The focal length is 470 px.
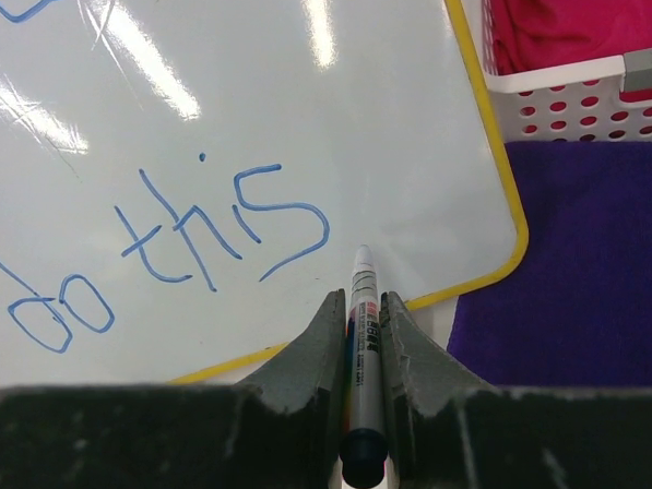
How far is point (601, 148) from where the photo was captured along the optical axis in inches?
9.54

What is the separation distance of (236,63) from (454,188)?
0.114 metres

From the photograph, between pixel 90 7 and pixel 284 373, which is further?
pixel 90 7

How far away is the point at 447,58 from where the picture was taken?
19.9 cm

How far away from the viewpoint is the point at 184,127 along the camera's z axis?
0.226 meters

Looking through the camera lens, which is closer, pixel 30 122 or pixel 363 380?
pixel 363 380

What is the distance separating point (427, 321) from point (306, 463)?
208 mm

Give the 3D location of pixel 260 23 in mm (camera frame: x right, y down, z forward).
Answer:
(-27, -94, 203)

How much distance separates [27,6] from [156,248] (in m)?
0.118

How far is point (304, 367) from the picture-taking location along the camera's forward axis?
0.289ft

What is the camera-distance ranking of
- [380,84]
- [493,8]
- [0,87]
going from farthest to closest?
[493,8], [0,87], [380,84]

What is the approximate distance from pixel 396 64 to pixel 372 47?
13 mm

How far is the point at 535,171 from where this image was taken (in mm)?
252

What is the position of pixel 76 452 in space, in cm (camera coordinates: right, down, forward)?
(-1.7, 1.4, 3.3)

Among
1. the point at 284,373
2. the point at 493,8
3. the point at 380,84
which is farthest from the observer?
the point at 493,8

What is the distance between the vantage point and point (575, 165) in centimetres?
24.6

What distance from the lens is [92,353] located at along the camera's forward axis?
29.0 cm

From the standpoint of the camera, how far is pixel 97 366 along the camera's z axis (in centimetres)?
29.3

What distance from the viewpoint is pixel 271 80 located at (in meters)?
0.212

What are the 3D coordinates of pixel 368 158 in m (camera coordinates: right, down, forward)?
(0.021, -0.040, 0.222)

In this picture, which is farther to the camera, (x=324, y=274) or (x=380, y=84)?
(x=324, y=274)

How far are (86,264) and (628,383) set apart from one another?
0.900ft

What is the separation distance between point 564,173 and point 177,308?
0.226 m
